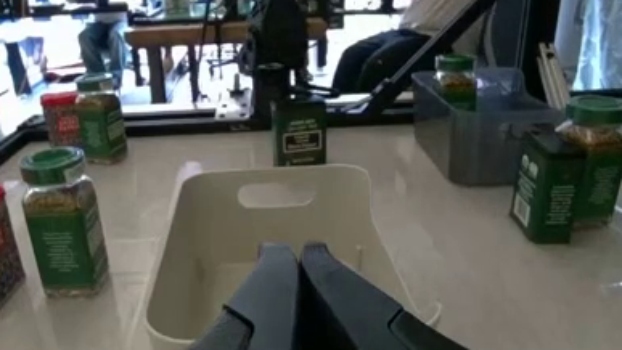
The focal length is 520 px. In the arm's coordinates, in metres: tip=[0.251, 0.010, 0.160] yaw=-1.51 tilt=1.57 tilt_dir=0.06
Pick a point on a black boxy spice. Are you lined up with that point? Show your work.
Black boxy spice: at (552, 164)
Spot straight below the gripper: below the picture
Error right in the picture ≈ 0.235 m
Error up in the picture ≈ 0.306 m
Picture right, in the arm's axes = (cos(yaw), sin(yaw)) = (cos(-1.51), sin(-1.51)) = (0.061, -0.998)
Picture up, in the arm's axes = (-sin(yaw), cos(yaw)) = (0.998, 0.061)
Move = error right × picture right + error up × picture up = 0.235 × (0.061, -0.998) + 0.306 × (0.998, 0.061) = (0.320, -0.216) m
New position = tip + move = (0.251, 0.010) + (0.320, -0.216) = (0.571, -0.206) m
Length of the move = √(0.320² + (-0.216)²) = 0.386 m
Lined up (within 0.02 m)? 0.386 ≥ 0.02, so no
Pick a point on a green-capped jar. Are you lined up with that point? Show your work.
Green-capped jar: at (58, 201)
Spot straight below the gripper: below the picture
Error right in the picture ≈ -0.149 m
Error up in the picture ≈ 0.249 m
Picture right, in the arm's axes = (cos(yaw), sin(yaw)) = (cos(-1.51), sin(-1.51)) = (0.061, -0.998)
Picture up, in the arm's axes = (-sin(yaw), cos(yaw)) = (0.998, 0.061)
Move = error right × picture right + error up × picture up = -0.149 × (0.061, -0.998) + 0.249 × (0.998, 0.061) = (0.239, 0.164) m
New position = tip + move = (0.251, 0.010) + (0.239, 0.164) = (0.490, 0.174) m
Length of the move = √(0.239² + 0.164²) = 0.290 m
Lined up (within 0.02 m)? 0.290 ≥ 0.02, so no
